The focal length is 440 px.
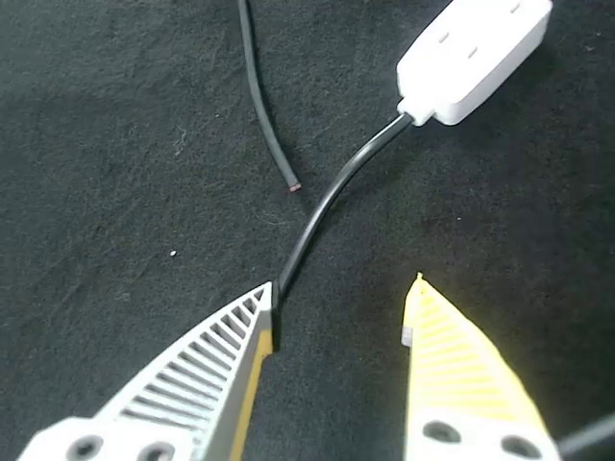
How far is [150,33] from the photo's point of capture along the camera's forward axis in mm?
220

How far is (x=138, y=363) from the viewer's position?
0.559 feet

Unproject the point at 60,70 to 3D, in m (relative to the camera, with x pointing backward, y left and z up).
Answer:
(-0.231, 0.124, 0.081)

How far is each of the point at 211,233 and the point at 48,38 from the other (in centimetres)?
16.0

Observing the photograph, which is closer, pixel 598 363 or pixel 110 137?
pixel 598 363

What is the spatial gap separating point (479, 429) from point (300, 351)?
0.086 meters

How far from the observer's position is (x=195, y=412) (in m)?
0.083

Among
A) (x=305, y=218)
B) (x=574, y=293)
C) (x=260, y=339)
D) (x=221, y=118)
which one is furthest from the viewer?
(x=221, y=118)

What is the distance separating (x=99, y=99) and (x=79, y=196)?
51 mm

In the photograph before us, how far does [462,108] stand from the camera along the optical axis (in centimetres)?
15.0

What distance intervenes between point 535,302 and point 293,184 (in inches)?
3.46

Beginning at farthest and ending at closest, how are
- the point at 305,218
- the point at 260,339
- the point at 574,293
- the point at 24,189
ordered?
1. the point at 24,189
2. the point at 305,218
3. the point at 574,293
4. the point at 260,339

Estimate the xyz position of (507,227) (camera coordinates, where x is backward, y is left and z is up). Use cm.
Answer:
(-14.6, -7.0, -0.1)

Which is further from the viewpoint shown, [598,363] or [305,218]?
[305,218]

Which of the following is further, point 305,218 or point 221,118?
point 221,118

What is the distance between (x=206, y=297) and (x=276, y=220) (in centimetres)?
4.0

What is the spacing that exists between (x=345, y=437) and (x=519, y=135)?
0.388 feet

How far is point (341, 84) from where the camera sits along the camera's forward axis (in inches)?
7.10

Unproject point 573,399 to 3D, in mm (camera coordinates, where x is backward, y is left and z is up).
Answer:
(-127, -80, -51)

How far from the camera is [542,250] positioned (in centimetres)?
14.1

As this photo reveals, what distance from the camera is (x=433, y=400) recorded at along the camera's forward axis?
8.6 centimetres

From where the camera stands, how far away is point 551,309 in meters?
0.136

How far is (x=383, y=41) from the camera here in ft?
0.593
